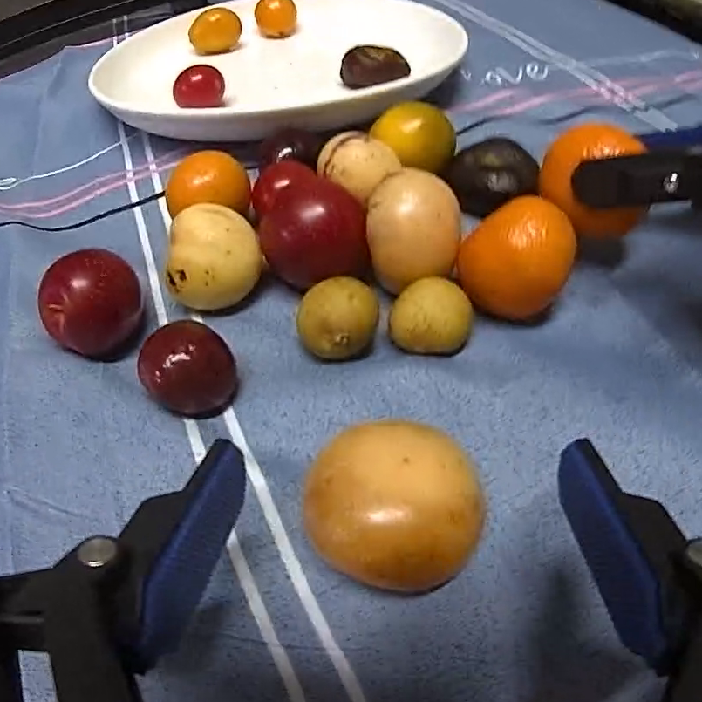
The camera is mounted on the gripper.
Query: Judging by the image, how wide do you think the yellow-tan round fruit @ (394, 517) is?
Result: 4.4 centimeters
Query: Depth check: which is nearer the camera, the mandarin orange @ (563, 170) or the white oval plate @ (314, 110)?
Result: the mandarin orange
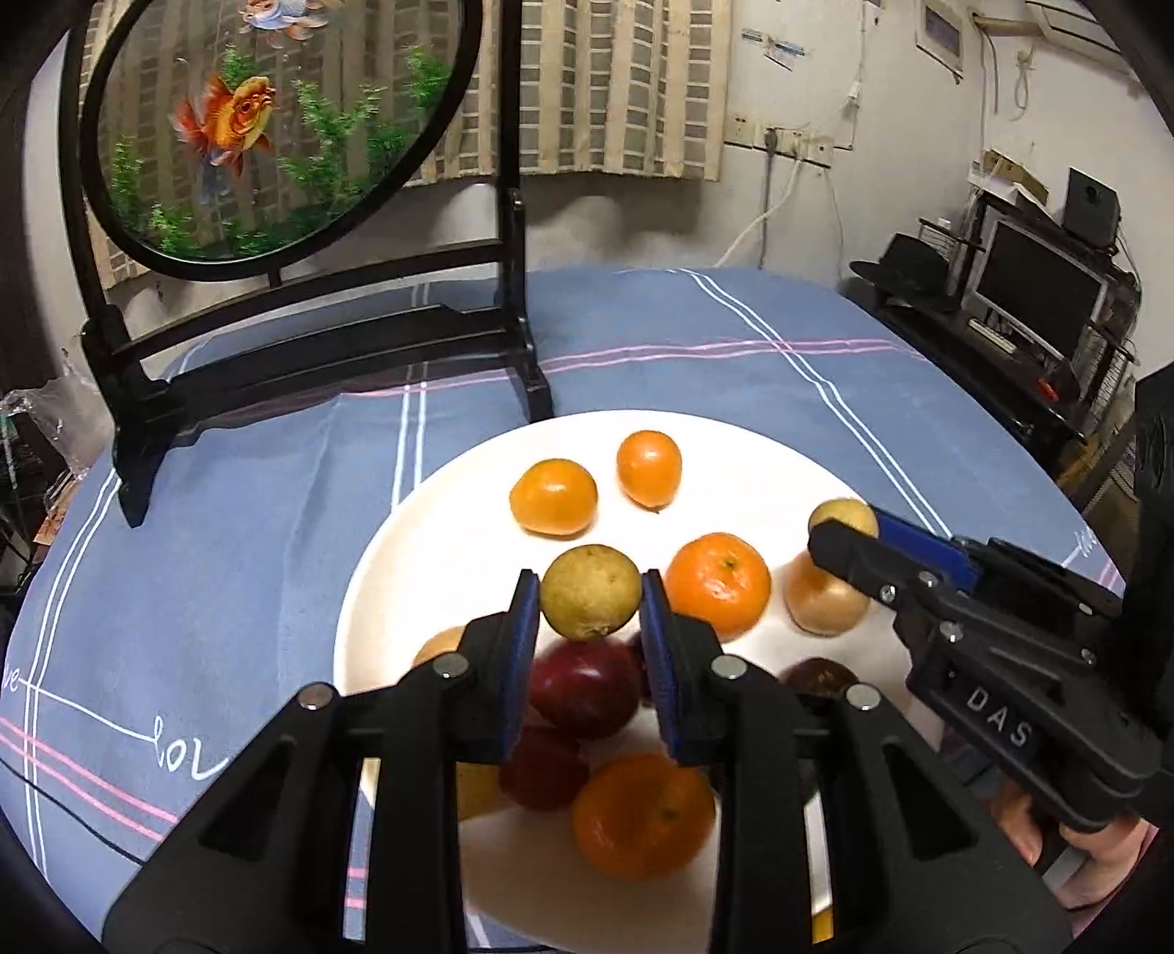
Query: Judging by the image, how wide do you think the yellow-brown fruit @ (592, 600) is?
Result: 2.5 centimeters
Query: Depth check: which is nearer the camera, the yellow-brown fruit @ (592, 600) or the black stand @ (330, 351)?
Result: the yellow-brown fruit
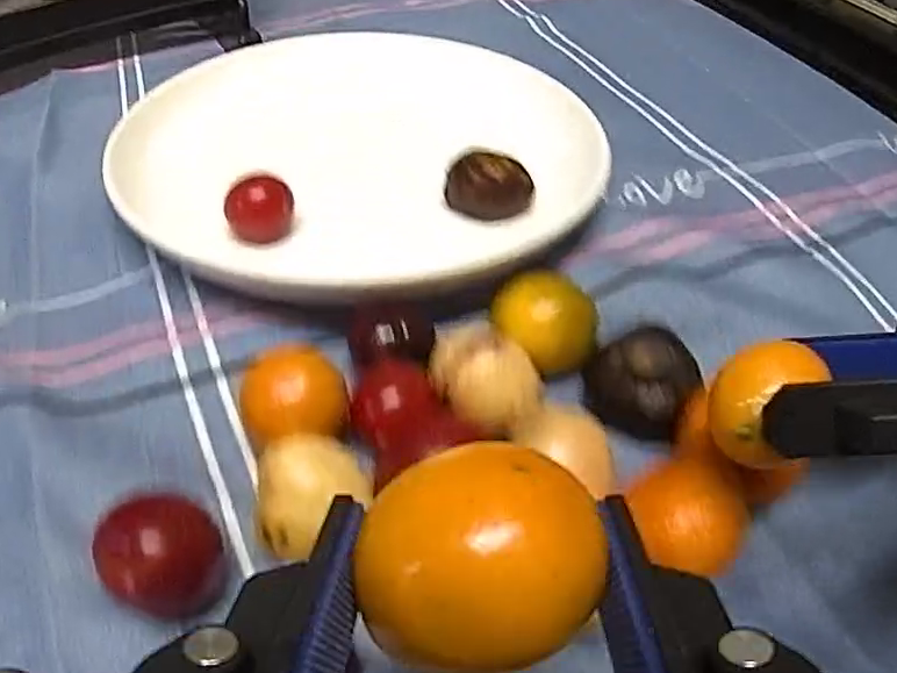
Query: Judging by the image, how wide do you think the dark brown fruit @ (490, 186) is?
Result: 4.2 centimeters
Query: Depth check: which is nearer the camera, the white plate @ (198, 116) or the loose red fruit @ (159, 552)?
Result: the loose red fruit
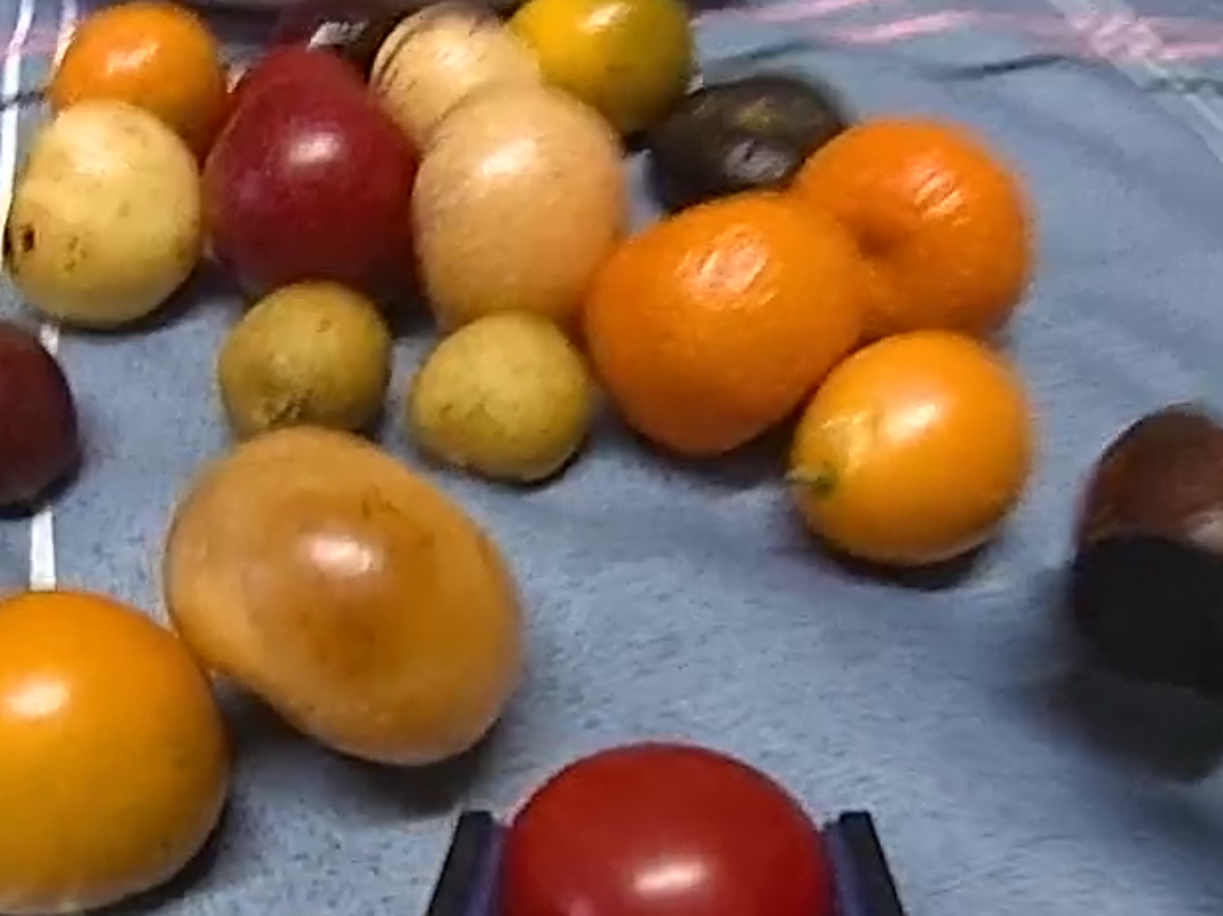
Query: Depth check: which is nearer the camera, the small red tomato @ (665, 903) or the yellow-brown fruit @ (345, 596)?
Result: the small red tomato
